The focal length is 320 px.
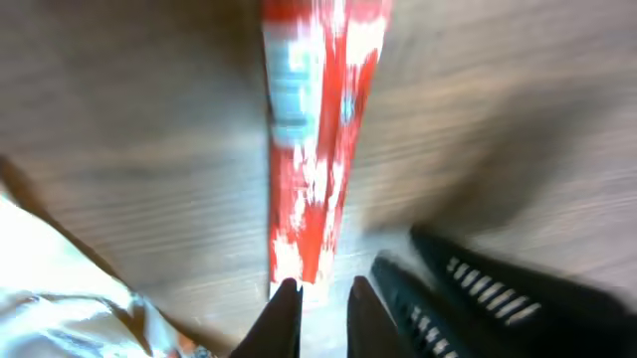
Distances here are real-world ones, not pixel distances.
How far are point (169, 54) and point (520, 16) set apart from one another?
0.352 feet

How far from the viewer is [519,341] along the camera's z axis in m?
0.130

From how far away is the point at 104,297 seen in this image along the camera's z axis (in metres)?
0.140

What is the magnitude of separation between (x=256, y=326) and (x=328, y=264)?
0.095 meters

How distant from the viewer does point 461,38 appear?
102mm

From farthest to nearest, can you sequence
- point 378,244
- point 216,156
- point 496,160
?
point 378,244 > point 496,160 > point 216,156

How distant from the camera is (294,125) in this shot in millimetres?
104

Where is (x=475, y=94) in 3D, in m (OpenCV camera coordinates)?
(0.056, -0.031, 0.117)

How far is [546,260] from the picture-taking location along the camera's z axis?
207 mm

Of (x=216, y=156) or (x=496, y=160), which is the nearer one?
(x=216, y=156)

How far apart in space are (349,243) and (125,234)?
98 mm

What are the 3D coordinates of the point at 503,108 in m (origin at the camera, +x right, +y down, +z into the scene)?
(0.070, -0.027, 0.123)

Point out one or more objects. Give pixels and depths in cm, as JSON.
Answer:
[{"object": "blurred red packet", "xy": [314, 129], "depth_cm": 10.5}]

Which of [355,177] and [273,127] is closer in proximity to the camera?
[273,127]

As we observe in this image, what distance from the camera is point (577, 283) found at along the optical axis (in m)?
0.127

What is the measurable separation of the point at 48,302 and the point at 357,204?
0.425 feet

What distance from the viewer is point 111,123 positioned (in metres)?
0.100

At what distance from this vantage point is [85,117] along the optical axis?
9.7 cm
